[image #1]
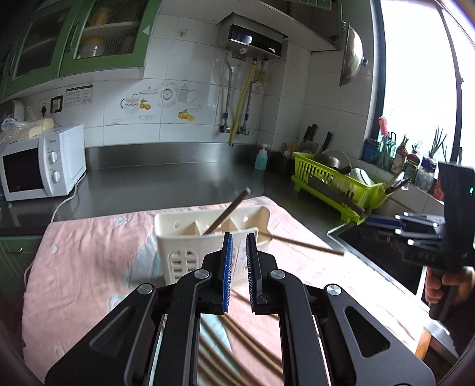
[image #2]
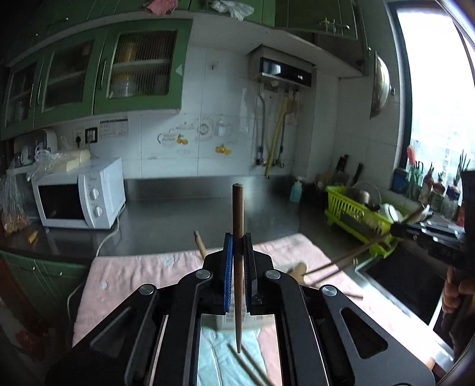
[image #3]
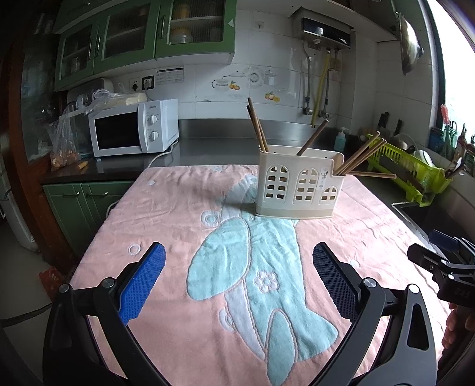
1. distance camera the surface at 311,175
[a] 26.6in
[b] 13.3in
b
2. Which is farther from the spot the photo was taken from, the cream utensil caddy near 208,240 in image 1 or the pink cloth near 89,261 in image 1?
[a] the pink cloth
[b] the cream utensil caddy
a
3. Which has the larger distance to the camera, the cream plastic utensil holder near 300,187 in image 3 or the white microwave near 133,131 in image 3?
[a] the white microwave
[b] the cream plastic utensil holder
a
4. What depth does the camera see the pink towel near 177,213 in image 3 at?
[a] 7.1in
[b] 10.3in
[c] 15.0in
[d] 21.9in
c
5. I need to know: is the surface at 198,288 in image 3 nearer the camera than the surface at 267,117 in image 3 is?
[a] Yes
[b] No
a
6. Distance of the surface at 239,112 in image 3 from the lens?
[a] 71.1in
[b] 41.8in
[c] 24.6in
b
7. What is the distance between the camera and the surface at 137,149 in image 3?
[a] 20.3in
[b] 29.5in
b
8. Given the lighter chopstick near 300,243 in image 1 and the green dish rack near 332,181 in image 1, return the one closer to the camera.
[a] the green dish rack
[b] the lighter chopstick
b
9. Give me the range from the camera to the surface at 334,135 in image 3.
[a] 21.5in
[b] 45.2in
b
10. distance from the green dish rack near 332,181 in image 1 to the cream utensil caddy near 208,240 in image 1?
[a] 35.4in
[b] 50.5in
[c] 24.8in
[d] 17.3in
c
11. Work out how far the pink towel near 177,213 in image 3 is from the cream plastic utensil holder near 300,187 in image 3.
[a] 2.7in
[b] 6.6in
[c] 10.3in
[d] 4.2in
c
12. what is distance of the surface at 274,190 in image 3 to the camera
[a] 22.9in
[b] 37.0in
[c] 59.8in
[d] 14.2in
d
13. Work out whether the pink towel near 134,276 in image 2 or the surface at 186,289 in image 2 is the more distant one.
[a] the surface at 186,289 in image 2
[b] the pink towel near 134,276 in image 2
b
